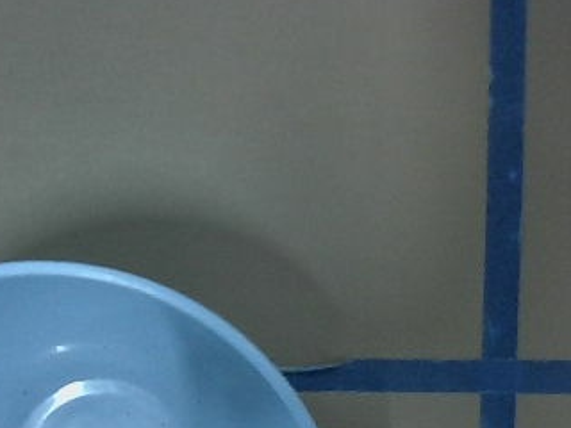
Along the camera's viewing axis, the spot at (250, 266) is 22 centimeters out.
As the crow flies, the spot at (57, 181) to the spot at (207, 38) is 6 centimeters.
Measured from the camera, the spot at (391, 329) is 22 centimeters away.
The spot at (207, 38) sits 22 centimeters from the camera.
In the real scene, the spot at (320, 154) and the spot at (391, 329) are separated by 5 centimeters, point to point.
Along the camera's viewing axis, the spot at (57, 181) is 22 centimeters out.
